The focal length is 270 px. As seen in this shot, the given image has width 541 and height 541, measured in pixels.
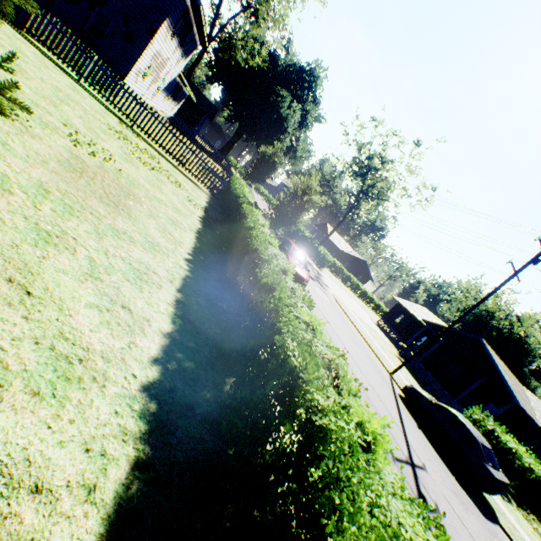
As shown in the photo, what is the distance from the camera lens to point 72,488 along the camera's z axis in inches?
88.5

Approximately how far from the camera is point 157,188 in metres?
10.4

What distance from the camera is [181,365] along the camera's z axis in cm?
422

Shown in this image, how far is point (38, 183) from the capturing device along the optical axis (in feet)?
16.6

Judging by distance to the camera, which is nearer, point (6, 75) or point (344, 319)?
point (6, 75)

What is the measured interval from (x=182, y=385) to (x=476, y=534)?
394 inches

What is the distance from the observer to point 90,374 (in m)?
3.07

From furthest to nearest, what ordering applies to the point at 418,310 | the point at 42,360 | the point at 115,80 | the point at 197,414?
the point at 418,310
the point at 115,80
the point at 197,414
the point at 42,360

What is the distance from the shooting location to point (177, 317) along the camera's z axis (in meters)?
5.11

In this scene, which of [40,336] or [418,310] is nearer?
[40,336]

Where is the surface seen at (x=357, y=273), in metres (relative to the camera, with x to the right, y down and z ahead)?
(20.20, 0.68, 62.47)

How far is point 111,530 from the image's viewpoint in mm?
2229

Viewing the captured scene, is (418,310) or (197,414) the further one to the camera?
(418,310)

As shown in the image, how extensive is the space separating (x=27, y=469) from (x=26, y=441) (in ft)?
0.72

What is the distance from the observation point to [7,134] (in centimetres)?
552

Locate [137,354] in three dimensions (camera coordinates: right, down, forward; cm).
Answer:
(-185, 117, 376)

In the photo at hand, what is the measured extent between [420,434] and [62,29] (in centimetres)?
2554

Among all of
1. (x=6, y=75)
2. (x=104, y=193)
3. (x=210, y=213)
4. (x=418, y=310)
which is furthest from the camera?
(x=418, y=310)

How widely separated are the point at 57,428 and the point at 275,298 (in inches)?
121

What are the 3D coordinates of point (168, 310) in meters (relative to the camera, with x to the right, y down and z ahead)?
(-1.90, 0.75, 5.05)

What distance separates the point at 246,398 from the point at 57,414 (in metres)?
2.04

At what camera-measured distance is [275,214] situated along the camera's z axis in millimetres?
17125

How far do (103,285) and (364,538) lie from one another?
14.4 ft
